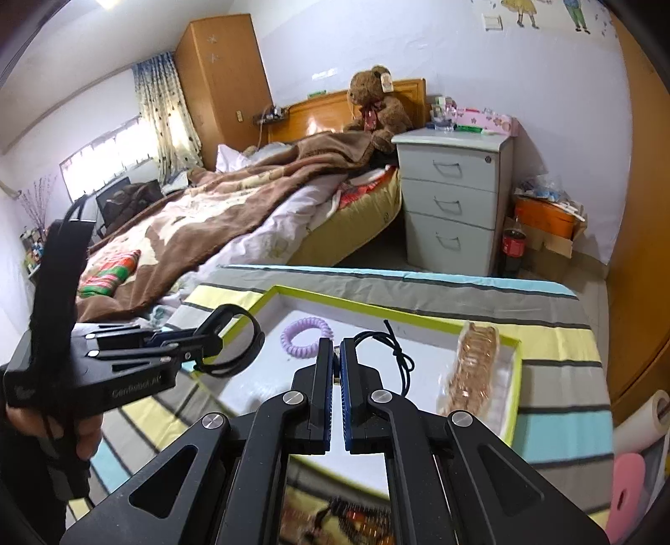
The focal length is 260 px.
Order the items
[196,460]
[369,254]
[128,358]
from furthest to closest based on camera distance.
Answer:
[369,254]
[128,358]
[196,460]

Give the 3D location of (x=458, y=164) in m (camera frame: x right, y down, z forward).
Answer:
(0.409, -0.361, 0.737)

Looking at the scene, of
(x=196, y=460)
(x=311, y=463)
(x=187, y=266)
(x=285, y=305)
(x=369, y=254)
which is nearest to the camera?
(x=196, y=460)

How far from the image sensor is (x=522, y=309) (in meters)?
0.23

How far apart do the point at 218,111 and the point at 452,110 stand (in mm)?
1729

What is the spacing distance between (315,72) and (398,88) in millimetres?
773

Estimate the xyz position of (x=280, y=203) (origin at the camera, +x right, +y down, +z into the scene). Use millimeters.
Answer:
(-167, -212, 760)

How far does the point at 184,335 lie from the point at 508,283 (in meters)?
0.35

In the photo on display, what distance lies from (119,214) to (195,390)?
7.665 feet

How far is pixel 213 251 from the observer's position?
62.4 centimetres

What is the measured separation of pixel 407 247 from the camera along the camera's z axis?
1.10 meters

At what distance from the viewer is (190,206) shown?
1.19 metres

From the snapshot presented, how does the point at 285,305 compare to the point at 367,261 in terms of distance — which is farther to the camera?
the point at 367,261

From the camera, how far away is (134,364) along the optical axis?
0.11 metres

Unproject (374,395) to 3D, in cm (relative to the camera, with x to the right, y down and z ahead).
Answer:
(1.3, 4.0, 7.7)

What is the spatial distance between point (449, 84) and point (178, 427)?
1482 mm

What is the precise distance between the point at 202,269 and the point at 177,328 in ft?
0.92

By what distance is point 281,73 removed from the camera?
5.296 ft

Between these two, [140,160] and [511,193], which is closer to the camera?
[511,193]

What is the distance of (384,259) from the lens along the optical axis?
1.21m

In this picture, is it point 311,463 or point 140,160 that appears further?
point 140,160

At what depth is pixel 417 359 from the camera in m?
0.22

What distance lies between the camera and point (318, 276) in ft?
1.18
